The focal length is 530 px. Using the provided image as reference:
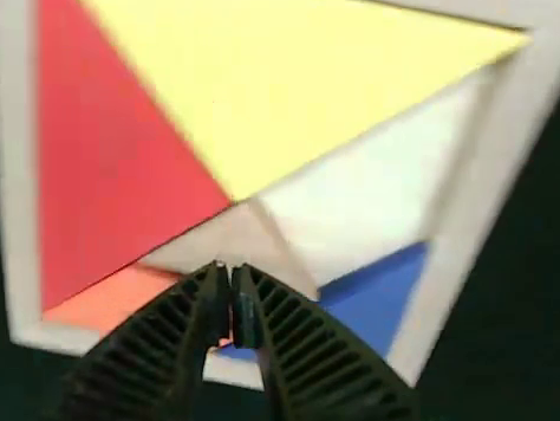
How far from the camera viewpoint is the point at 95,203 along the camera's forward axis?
0.139m

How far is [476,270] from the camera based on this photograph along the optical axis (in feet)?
0.462

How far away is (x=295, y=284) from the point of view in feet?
0.483

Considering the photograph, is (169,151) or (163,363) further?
(169,151)

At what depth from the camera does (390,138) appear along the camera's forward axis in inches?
4.86

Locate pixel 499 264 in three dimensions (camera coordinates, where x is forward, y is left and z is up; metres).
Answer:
(0.139, -0.057, -0.014)

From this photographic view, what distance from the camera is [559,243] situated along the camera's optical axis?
134mm

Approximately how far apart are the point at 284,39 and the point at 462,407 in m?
0.125

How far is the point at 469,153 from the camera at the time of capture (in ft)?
0.403

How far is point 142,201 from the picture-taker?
0.137 meters

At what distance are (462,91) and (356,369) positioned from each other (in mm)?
64

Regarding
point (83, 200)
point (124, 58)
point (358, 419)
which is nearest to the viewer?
point (358, 419)

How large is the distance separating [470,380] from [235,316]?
8.1cm

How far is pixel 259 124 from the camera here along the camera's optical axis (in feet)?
0.405

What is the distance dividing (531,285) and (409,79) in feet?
0.221

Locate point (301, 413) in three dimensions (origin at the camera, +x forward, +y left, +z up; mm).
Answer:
(85, -4, -32)

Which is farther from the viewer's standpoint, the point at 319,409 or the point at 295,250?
the point at 295,250

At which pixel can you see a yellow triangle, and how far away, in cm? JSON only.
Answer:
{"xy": [269, 64], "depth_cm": 11.7}
